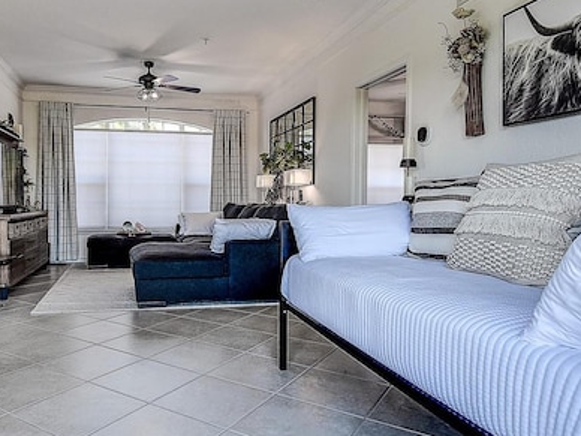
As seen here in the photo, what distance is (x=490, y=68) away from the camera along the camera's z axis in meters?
2.90

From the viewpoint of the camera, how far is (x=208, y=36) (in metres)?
4.73

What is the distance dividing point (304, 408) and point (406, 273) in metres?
0.76

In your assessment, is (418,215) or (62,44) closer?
(418,215)

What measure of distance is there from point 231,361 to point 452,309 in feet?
5.26

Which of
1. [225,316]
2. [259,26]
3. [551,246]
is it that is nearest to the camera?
[551,246]

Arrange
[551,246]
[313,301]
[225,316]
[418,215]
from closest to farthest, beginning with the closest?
[551,246]
[313,301]
[418,215]
[225,316]

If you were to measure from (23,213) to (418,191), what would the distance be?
449 centimetres

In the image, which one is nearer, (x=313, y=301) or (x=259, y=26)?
(x=313, y=301)

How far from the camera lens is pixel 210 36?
4735 millimetres

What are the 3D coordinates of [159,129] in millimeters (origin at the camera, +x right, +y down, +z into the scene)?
(-2261, -1520, 7444)

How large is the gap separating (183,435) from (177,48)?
442 cm

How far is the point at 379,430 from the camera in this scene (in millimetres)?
1929

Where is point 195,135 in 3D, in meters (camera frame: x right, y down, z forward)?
(-1.68, -1.44, 7.67)

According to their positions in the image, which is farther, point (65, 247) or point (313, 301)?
point (65, 247)

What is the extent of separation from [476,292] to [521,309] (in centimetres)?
22

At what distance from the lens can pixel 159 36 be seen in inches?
182

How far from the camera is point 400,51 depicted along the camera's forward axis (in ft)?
12.2

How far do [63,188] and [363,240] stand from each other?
5814 mm

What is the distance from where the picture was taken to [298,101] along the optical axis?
5936 millimetres

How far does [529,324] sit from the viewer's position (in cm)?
114

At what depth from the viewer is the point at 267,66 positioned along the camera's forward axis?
598cm

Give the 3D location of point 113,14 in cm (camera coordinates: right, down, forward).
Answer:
(-167, -192, 398)
